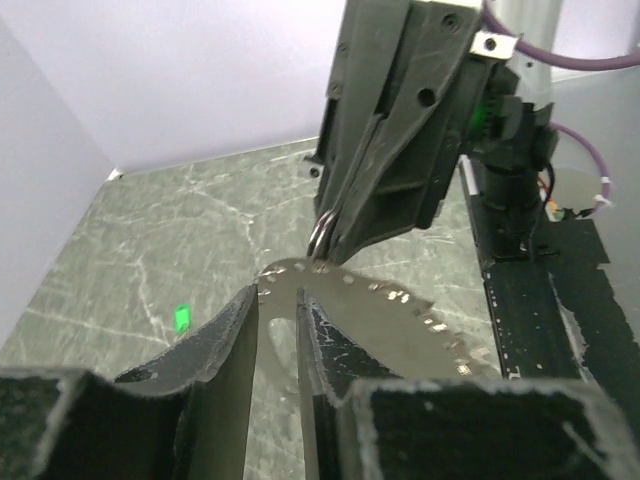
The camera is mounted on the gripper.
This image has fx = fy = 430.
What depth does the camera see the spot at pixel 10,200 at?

I'd say 68.7 cm.

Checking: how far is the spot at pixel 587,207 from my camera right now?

The camera is 52.6 cm from the spot at pixel 587,207.

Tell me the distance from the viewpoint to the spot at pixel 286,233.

About 64.1 cm from the camera.

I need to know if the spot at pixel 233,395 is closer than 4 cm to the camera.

No.

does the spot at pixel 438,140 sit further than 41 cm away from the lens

No.

